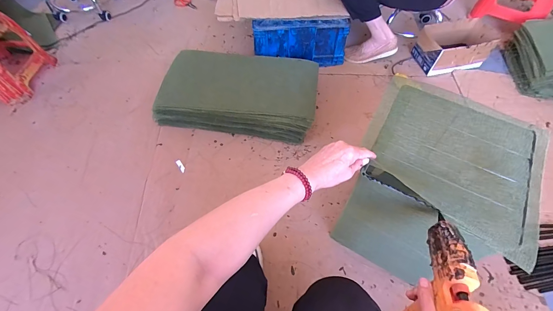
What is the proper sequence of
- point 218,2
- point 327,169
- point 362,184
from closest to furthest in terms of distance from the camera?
1. point 327,169
2. point 362,184
3. point 218,2

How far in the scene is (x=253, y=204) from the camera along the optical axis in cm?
36.1

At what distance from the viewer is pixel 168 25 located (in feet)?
4.948

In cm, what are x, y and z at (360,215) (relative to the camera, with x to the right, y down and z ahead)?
(20.4, 14.5, 67.0)

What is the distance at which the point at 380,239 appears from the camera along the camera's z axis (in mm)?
676

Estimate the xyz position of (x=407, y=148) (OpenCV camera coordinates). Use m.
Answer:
(0.261, -0.014, 0.547)

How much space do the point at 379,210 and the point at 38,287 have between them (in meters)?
0.957

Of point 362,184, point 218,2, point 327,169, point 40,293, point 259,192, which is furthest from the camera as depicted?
point 218,2

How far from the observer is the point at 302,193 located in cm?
41.5

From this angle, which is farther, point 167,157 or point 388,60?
point 388,60

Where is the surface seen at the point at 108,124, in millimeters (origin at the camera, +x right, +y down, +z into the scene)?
(-680, -126, 1119)

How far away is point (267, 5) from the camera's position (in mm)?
1174

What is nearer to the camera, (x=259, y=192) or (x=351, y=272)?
(x=259, y=192)

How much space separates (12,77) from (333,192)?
4.643ft

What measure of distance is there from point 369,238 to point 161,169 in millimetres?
741

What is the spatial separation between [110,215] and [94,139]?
35.3cm

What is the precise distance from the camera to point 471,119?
570 millimetres

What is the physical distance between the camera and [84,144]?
3.486 feet

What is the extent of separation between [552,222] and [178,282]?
1.144 meters

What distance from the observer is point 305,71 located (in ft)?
3.635

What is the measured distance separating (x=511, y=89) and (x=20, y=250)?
1.927 m

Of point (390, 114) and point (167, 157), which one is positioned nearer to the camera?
point (390, 114)

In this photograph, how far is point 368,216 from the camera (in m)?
0.647
